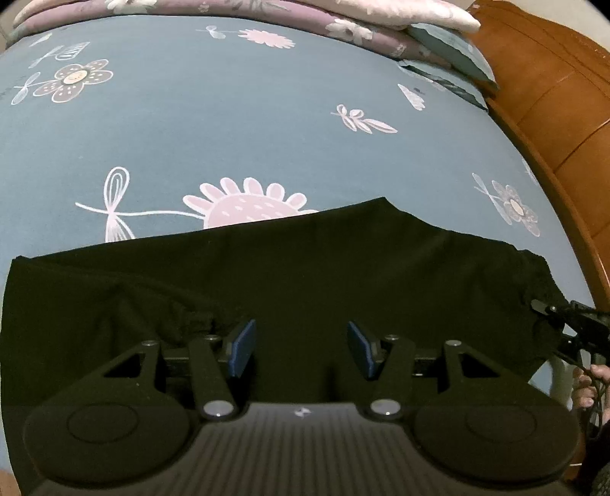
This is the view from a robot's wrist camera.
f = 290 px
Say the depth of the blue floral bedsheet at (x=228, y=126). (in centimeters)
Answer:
The blue floral bedsheet at (x=228, y=126) has a depth from the camera of 32.8 centimeters.
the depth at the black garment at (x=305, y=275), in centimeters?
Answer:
The black garment at (x=305, y=275) is at a depth of 24.2 centimeters.
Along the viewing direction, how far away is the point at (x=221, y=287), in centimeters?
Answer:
The camera sees the point at (x=221, y=287) at a depth of 21.3 centimeters.
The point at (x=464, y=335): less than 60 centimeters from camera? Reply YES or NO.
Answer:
YES
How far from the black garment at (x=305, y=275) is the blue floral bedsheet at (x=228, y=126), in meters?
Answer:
A string stretched from the blue floral bedsheet at (x=228, y=126) to the black garment at (x=305, y=275) would measure 0.225 meters.
